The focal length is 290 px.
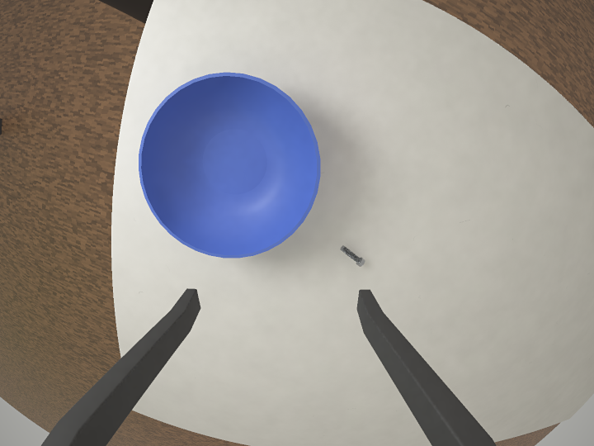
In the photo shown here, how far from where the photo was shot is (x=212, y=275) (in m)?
0.309

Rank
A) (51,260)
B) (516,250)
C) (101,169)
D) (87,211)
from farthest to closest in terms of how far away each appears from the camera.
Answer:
(51,260)
(87,211)
(101,169)
(516,250)

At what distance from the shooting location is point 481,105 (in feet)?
0.783

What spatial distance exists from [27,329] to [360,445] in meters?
2.383

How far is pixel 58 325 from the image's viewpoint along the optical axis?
1314 mm

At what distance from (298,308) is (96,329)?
1.600 m

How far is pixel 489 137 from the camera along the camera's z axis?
250mm

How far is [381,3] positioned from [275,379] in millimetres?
478

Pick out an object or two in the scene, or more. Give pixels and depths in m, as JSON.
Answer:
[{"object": "bowl", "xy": [229, 165], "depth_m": 0.262}, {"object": "bolt", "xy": [353, 256], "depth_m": 0.291}]

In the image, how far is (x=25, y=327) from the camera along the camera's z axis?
1.368 metres

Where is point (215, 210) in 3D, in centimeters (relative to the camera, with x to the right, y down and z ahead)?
(-7.9, -1.3, 27.2)

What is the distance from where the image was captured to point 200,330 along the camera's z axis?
340 millimetres

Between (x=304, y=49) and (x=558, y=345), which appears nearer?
(x=304, y=49)

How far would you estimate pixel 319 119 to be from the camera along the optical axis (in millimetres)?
251

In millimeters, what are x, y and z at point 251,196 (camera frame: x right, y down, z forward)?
(-44, -26, 272)

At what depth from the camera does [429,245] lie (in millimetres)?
294

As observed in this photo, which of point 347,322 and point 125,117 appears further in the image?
point 347,322

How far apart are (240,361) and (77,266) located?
1.301 m
